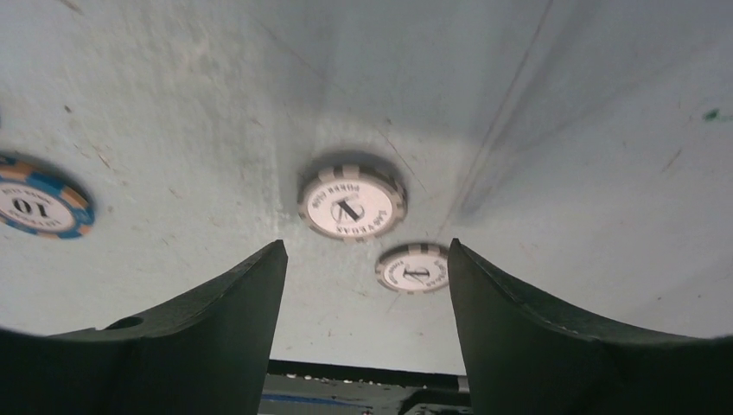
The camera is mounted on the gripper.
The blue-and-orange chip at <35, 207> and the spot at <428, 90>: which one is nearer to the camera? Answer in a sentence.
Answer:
Checking the blue-and-orange chip at <35, 207> against the spot at <428, 90>, the one with less depth is the spot at <428, 90>.
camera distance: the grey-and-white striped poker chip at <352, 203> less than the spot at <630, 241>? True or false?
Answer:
true
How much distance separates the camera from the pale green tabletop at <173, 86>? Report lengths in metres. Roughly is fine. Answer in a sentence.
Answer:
Along the camera's viewing axis, the pale green tabletop at <173, 86> is 0.11 m out.
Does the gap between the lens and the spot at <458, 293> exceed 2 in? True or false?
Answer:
true
